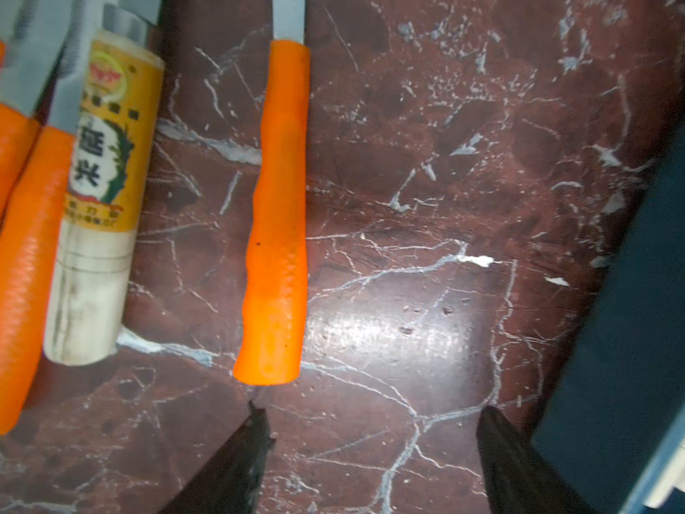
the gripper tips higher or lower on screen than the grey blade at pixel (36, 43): Lower.
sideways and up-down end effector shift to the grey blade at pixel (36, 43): 127mm left and 106mm up.
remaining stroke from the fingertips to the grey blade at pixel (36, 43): 69mm.
